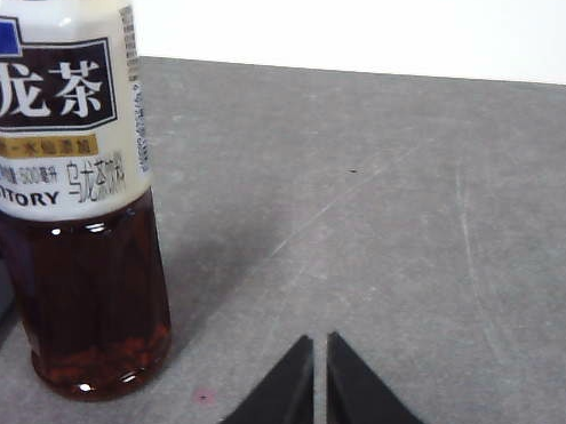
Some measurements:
Query: Which one's nearer, the spot at pixel (149, 110) or the spot at pixel (446, 409)?
Result: The spot at pixel (446, 409).
Query: Does the camera see the spot at pixel (299, 223) from a shorter distance than the spot at pixel (391, 318)? Write 1 for yes and 0 for no.
Result: 0
Query: How much distance separates the camera from the spot at pixel (461, 326)?
Result: 11.6 inches.
Query: Order the spot at pixel (342, 132) and the spot at pixel (534, 21) by distance to the camera: which is closest?
Result: The spot at pixel (342, 132).
Query: For the log: distance between the spot at pixel (342, 132) and the spot at pixel (391, 318)?
Result: 10.6 inches.
Query: How much distance lies between the spot at pixel (299, 223) and the spot at pixel (149, 110), point to point?
Result: 9.6 inches.
